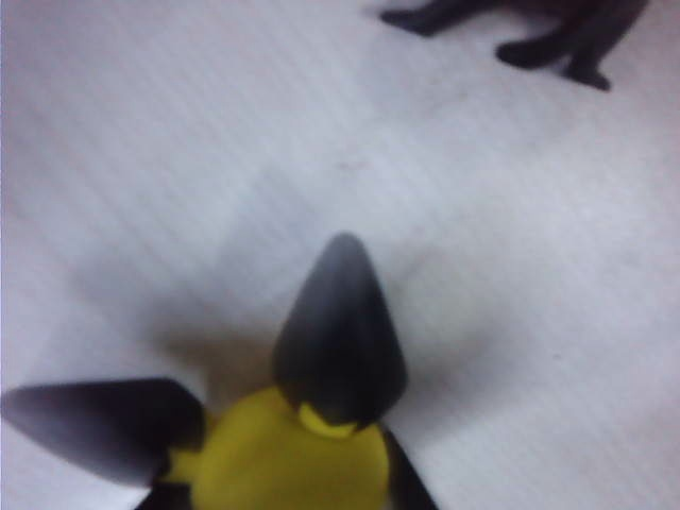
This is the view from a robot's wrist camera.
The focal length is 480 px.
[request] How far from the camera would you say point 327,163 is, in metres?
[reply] Roughly 0.082 m.
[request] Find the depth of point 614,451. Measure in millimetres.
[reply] I'd estimate 104 mm.
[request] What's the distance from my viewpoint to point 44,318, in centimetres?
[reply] Its depth is about 9.4 cm.
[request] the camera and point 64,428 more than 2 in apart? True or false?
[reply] True
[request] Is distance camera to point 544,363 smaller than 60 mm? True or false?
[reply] False
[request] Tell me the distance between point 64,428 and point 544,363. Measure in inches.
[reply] Best guess: 3.4 in.
